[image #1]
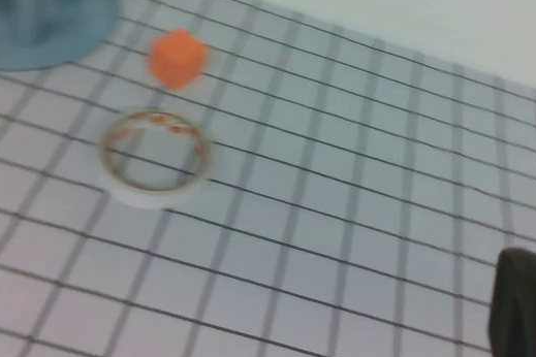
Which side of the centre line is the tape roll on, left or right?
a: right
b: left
b

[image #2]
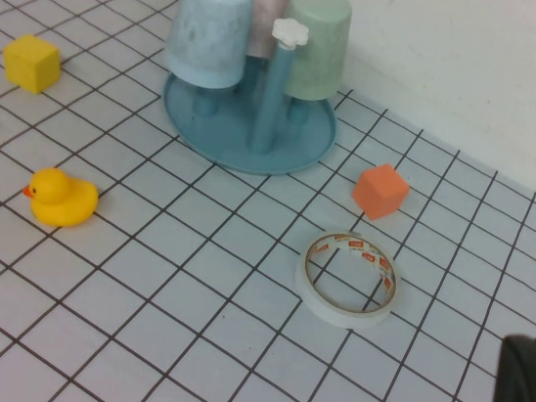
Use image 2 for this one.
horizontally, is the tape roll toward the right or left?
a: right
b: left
a

